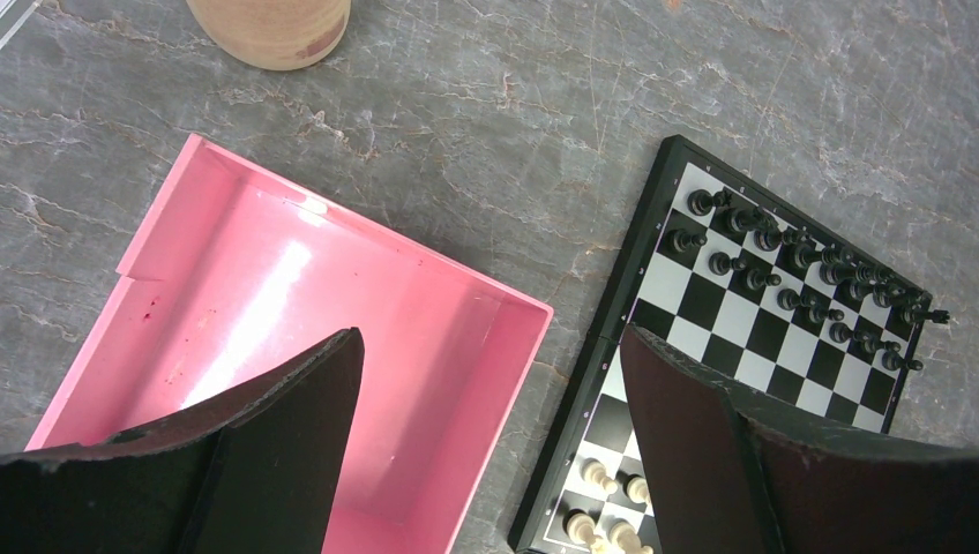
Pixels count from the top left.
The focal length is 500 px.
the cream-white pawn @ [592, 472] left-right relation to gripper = right
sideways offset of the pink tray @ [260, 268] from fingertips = left 12 centimeters
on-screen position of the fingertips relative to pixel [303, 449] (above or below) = above
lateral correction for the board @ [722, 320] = right
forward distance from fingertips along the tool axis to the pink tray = 9 centimeters
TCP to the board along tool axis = 11 centimeters
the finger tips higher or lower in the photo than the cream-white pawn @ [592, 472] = higher
